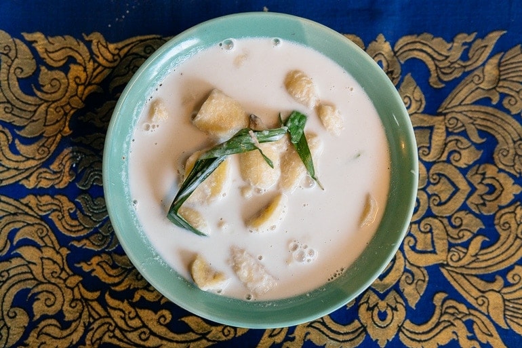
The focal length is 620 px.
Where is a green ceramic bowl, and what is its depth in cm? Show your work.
Location: (360, 264)
Edge pixels: (106, 186), (415, 159)
Size in pixels = sqrt((415 - 106)^2 + (186 - 159)^2) = 310 px
Actual size: about 18.1 cm
Distance = focal length * actual size / size in pixels = 620 * 18.1 / 310 = 36.2 cm
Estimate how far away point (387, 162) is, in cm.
36.8
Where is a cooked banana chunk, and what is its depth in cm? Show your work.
Location: (297, 163)
Edge pixels: (280, 188), (318, 136)
Size in pixels = sqrt((318 - 280)^2 + (188 - 136)^2) = 64 px
Actual size: about 3.7 cm
Distance = focal length * actual size / size in pixels = 620 * 3.7 / 64 = 35.8 cm
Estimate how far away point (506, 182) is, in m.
0.40
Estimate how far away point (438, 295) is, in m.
0.39
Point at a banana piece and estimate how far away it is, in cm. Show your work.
Location: (221, 116)
Edge pixels: (197, 112), (248, 121)
Size in pixels = sqrt((248 - 197)^2 + (121 - 112)^2) = 52 px
Actual size: about 3.0 cm
Distance = focal length * actual size / size in pixels = 620 * 3.0 / 52 = 35.8 cm
